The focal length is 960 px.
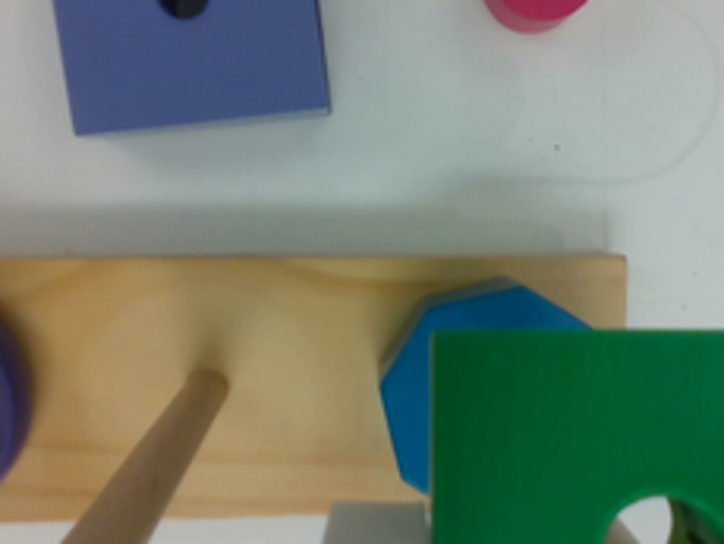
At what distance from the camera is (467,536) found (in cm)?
10.8

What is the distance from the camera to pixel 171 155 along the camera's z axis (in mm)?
332

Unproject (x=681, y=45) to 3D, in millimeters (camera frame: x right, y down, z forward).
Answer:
(109, -78, 328)

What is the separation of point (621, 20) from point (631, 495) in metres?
0.253

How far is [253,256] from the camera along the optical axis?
1.050 ft

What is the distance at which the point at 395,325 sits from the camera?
0.320 meters

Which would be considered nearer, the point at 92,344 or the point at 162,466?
the point at 162,466

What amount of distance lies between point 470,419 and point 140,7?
0.750 ft

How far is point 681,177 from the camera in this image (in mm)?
332

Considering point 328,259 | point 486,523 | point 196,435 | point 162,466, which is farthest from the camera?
point 328,259

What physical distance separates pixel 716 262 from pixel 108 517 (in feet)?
0.762

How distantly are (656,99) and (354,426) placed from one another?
0.152 m

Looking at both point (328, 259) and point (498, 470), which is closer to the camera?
point (498, 470)

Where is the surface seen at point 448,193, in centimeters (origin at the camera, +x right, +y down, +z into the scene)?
(3.0, -2.7, 33.3)

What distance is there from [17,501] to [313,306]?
117 mm

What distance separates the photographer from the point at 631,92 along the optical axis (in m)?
0.330

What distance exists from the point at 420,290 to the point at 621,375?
8.32 inches

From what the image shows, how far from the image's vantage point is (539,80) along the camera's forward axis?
0.329m

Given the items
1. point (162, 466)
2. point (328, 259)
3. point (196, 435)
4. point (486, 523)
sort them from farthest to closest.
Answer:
point (328, 259) > point (196, 435) > point (162, 466) > point (486, 523)

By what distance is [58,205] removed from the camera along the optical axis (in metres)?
0.333

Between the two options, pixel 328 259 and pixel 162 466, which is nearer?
pixel 162 466

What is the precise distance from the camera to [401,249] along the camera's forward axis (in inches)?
13.18

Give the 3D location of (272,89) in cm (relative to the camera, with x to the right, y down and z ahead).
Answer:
(-2.8, -5.7, 30.2)
